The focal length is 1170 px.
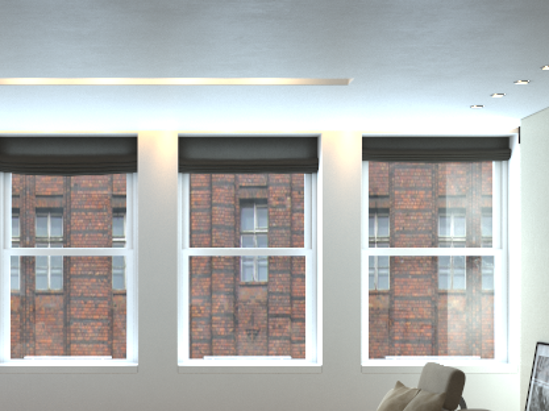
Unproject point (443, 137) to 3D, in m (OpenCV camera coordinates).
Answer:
(1.71, -0.68, 12.29)

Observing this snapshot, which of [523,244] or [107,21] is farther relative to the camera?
[523,244]

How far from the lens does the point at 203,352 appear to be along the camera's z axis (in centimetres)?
1194

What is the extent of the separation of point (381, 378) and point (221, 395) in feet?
5.26

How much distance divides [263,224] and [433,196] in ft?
5.83

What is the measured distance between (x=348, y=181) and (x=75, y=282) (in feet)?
9.68

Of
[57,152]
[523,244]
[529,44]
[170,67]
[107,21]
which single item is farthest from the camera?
[57,152]

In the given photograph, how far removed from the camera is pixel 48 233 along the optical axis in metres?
11.9

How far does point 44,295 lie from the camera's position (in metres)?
11.8

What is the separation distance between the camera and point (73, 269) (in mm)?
11851

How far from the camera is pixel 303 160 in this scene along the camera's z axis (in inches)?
476

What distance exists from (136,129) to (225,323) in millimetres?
2206

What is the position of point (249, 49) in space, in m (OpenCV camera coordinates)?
(-0.17, -1.00, 7.60)

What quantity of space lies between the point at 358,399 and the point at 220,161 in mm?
2782

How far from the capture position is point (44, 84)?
8.79 metres

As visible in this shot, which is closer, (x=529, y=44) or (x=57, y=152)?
(x=529, y=44)

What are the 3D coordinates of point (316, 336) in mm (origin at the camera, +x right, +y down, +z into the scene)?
(429, 1350, 12065)

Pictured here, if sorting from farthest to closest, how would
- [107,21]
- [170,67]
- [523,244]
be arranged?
[523,244] > [170,67] > [107,21]

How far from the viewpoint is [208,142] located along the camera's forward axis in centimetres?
1204

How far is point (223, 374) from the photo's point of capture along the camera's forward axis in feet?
38.1

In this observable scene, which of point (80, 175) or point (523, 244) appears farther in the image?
point (80, 175)

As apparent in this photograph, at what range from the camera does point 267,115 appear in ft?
34.7

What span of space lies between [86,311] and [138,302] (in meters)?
0.65
